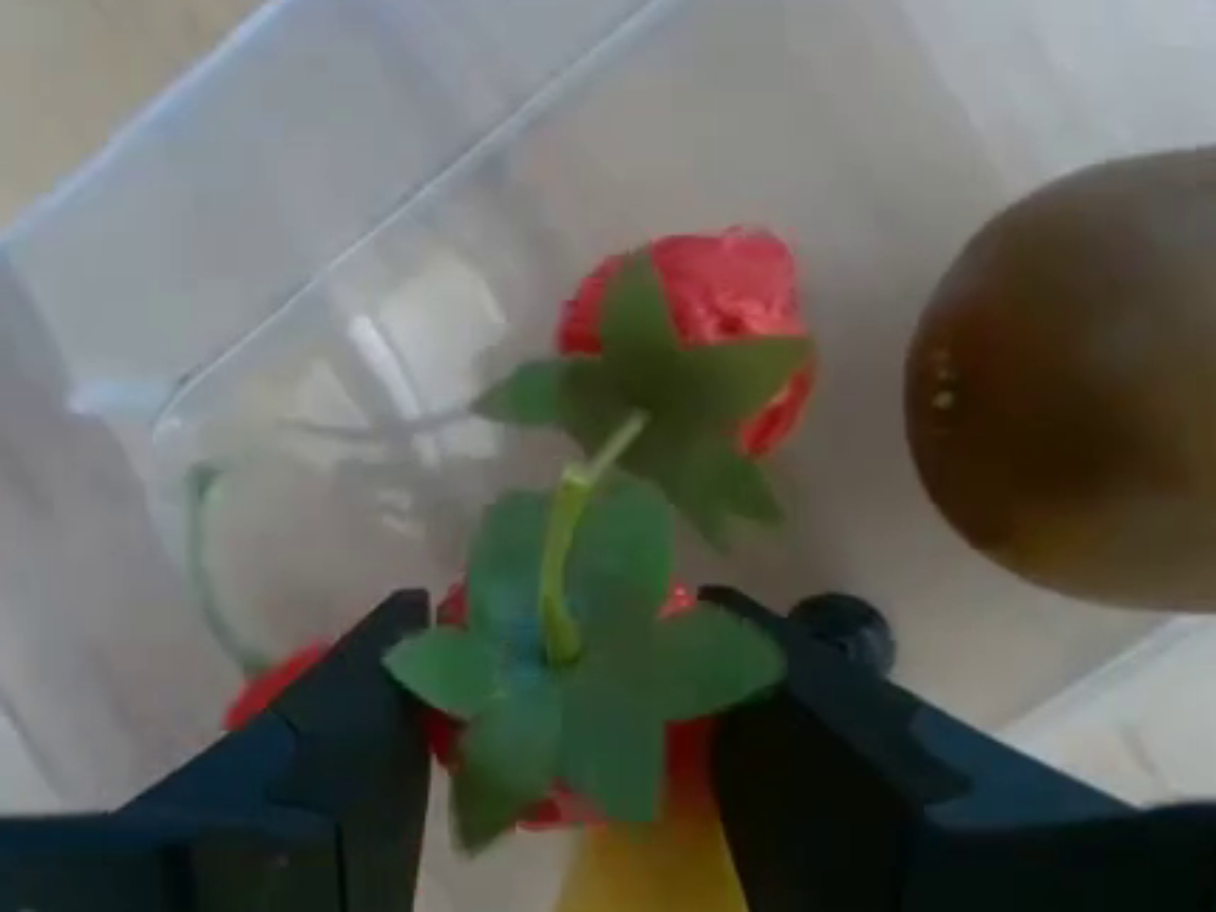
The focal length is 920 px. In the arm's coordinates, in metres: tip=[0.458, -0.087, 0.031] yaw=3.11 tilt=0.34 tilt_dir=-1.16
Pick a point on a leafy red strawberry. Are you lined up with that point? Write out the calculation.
Leafy red strawberry: pixel (562, 669)
Spot straight below the gripper: (576, 627)
Error right in the picture ≈ 0.000 m
Error up in the picture ≈ 0.001 m
Picture right, in the arm's axes = (cos(yaw), sin(yaw)) = (cos(3.11), sin(3.11)) = (-1.000, 0.032)
Picture up, in the arm's axes = (-sin(yaw), cos(yaw)) = (-0.032, -1.000)
Move = error right × picture right + error up × picture up = 0.000 × (-1.000, 0.032) + 0.001 × (-0.032, -1.000) = (0.000, -0.001) m
Goal = tip + move = (0.458, -0.087) + (0.000, -0.001) = (0.458, -0.088) m
Distance to move = √(0.000² + (-0.001)²) = 0.001 m
Lined up (within 0.02 m)? 0.001 < 0.02, so yes
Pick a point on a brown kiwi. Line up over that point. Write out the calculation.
Brown kiwi: pixel (1152, 372)
Spot straight below the gripper: (576, 627)
Error right in the picture ≈ 0.056 m
Error up in the picture ≈ 0.030 m
Picture right, in the arm's axes = (cos(yaw), sin(yaw)) = (cos(3.11), sin(3.11)) = (-1.000, 0.032)
Picture up, in the arm's axes = (-sin(yaw), cos(yaw)) = (-0.032, -1.000)
Move = error right × picture right + error up × picture up = 0.056 × (-1.000, 0.032) + 0.030 × (-0.032, -1.000) = (-0.057, -0.028) m
Goal = tip + move = (0.458, -0.087) + (-0.057, -0.028) = (0.401, -0.115) m
Distance to move = √((-0.057)² + (-0.028)²) = 0.064 m
Lined up before moving (within 0.02 m)? 0.064 ≥ 0.02, so no
